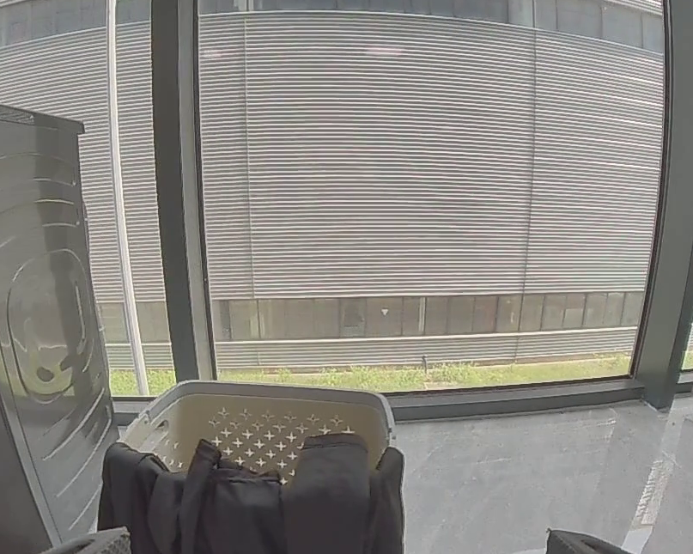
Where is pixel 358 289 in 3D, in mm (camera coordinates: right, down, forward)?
(34, 36, 1257)

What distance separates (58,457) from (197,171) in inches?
29.83

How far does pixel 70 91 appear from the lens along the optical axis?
1043 millimetres

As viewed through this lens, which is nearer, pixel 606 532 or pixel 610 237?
pixel 606 532

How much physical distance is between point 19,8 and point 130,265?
2.704ft

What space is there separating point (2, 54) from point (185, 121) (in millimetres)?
640

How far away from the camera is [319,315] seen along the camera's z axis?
1262 millimetres

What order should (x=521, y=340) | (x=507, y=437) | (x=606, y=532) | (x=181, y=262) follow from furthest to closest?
(x=521, y=340) → (x=507, y=437) → (x=181, y=262) → (x=606, y=532)

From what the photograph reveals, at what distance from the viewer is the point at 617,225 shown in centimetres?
129.8

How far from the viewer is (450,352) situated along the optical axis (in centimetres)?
133.1

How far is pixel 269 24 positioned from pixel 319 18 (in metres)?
0.13

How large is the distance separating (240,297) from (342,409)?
1.982ft

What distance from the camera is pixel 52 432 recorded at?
2.214 feet

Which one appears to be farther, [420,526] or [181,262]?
[181,262]

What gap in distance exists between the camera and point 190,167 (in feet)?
3.47

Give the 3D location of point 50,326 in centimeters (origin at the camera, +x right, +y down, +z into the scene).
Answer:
(-53.4, 8.4, 70.6)

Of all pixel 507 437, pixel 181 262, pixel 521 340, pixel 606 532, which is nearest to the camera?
pixel 606 532

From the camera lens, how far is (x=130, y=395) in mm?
1248

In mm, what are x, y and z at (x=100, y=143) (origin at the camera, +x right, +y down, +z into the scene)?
(-657, -368, 1083)

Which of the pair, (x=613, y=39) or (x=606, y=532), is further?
(x=613, y=39)

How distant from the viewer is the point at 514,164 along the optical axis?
122.2cm

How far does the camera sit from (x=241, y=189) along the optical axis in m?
1.16

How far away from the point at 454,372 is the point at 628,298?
65.1 cm
